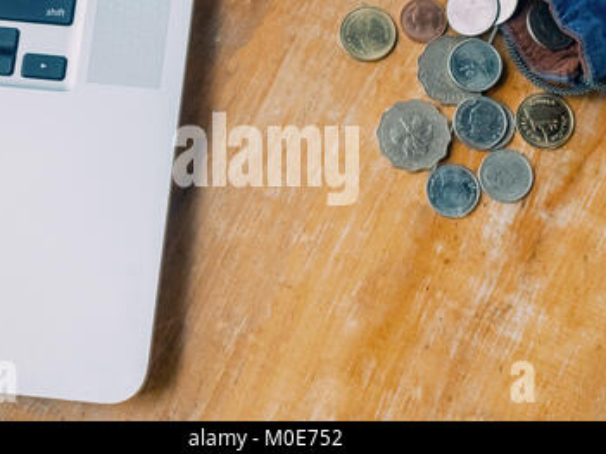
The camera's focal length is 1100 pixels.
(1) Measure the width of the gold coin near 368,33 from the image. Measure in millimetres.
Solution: 23 mm.
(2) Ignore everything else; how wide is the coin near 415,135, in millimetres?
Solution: 28 mm.
